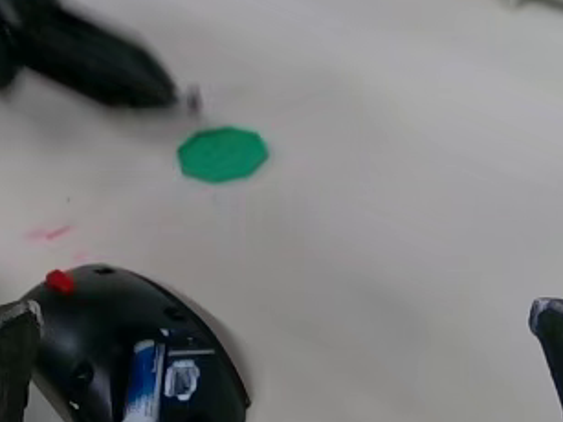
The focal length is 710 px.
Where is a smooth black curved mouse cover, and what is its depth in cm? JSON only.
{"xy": [145, 384], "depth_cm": 24.1}
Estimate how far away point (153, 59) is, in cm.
34.7
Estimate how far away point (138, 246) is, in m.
0.330
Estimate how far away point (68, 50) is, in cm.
33.1
